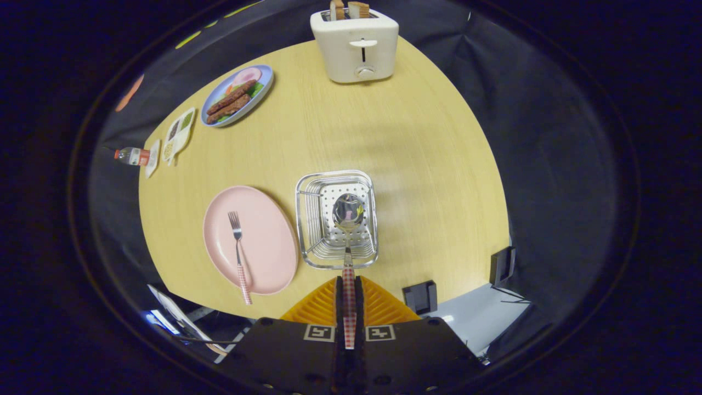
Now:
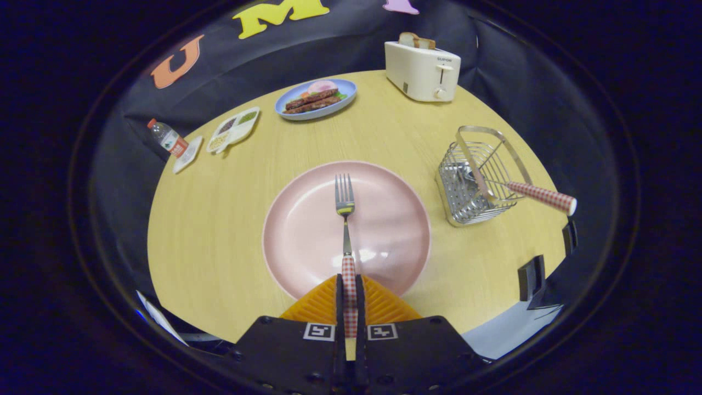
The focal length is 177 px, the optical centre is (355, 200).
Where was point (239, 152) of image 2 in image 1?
[184, 159]
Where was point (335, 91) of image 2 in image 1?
[252, 84]
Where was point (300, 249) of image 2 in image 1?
[225, 247]
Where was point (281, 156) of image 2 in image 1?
[207, 168]
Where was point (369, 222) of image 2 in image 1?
[259, 232]
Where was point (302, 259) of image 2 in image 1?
[228, 253]
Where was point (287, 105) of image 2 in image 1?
[208, 111]
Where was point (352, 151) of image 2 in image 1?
[251, 163]
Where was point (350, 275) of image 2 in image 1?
[238, 275]
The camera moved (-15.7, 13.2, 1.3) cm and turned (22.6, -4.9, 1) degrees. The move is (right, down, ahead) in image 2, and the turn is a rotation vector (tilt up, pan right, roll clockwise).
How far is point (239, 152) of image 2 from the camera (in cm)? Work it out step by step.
In image 1: (184, 159)
Lens distortion: too large to triangulate
Depth by eye ≈ 31.1 cm
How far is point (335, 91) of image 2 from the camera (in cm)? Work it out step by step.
In image 1: (252, 84)
Lens distortion: too large to triangulate
Depth by eye ≈ 34.6 cm
